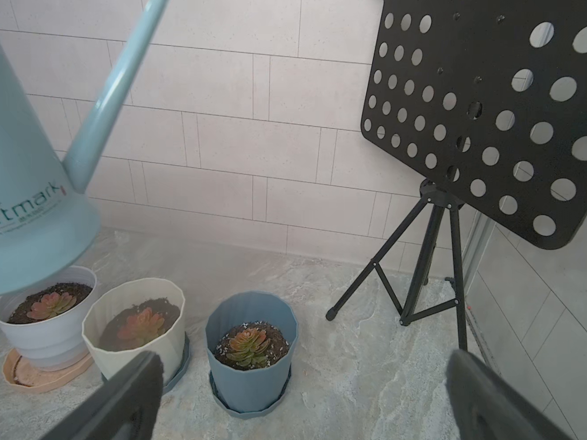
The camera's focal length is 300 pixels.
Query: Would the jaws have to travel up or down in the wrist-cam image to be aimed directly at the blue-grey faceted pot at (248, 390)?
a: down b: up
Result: a
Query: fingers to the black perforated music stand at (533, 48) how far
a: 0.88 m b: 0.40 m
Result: b
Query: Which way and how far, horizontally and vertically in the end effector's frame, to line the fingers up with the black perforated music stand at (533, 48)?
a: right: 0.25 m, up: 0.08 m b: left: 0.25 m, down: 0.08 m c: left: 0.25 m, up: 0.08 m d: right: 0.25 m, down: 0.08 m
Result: a
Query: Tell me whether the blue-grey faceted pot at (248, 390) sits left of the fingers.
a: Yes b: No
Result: a
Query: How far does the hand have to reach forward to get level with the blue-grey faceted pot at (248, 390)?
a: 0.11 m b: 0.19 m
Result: b
